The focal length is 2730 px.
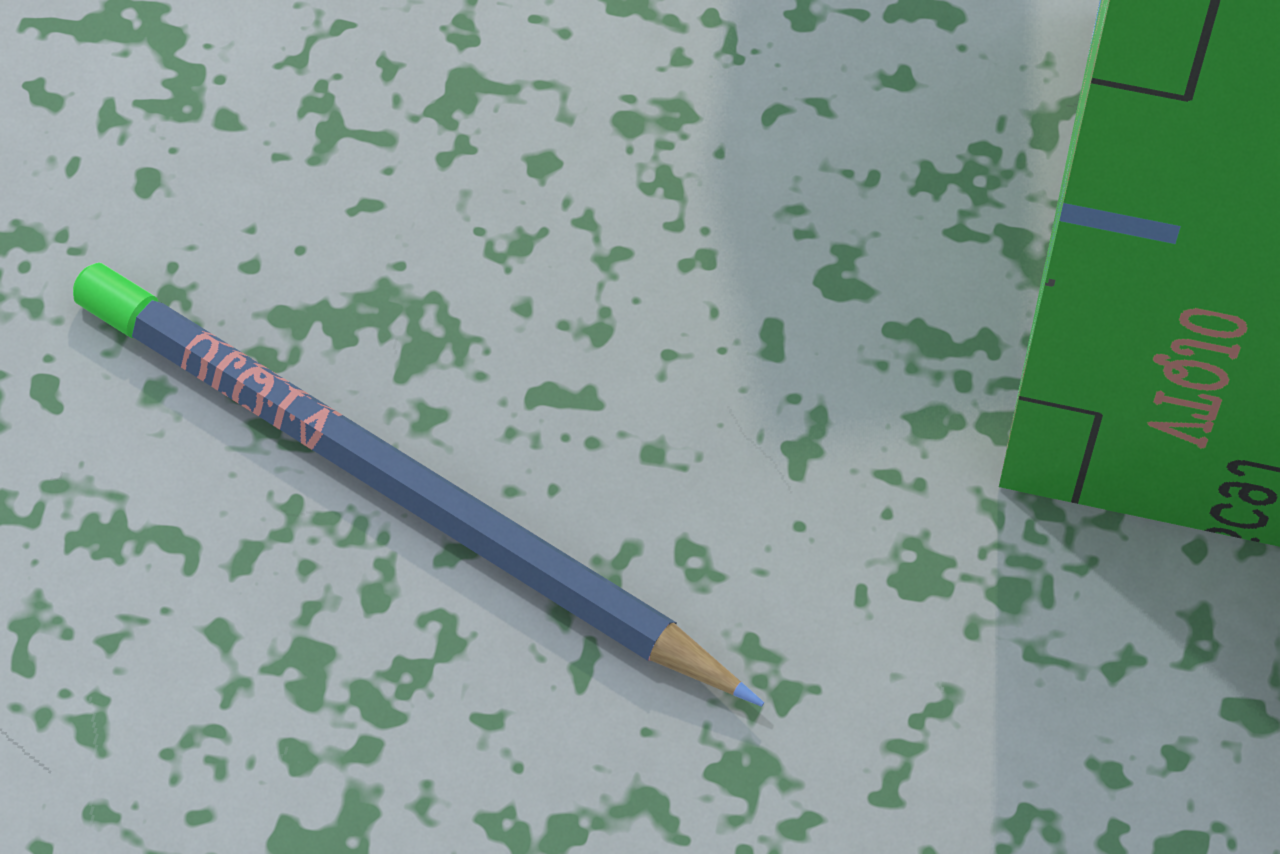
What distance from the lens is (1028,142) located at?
0.469 m

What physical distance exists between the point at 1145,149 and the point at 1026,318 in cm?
10.0

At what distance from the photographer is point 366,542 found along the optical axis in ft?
1.411

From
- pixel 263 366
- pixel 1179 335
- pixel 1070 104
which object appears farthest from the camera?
pixel 1070 104

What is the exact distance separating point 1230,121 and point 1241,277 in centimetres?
3.4

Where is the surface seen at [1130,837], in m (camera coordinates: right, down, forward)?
(0.073, 0.061, 0.405)

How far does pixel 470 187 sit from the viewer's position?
0.465 m

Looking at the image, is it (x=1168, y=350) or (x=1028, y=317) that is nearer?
(x=1168, y=350)

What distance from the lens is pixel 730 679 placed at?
16.22 inches

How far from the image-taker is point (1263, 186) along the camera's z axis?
353mm

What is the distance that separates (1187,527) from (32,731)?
0.182 metres

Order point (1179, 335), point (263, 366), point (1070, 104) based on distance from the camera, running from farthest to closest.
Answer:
1. point (1070, 104)
2. point (263, 366)
3. point (1179, 335)

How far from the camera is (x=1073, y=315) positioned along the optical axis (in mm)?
388

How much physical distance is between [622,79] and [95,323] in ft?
0.329

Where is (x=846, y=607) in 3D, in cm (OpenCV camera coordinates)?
(3.2, 2.8, 42.4)

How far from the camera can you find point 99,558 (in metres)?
0.429

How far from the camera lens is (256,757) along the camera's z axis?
412mm

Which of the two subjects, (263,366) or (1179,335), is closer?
(1179,335)

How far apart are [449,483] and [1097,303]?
10.8 cm

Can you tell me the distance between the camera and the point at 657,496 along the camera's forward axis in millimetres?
434

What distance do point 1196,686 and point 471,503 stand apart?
115mm

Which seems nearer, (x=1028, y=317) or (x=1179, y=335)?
(x=1179, y=335)

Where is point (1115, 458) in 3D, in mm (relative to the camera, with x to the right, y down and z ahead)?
(73, 5, 418)
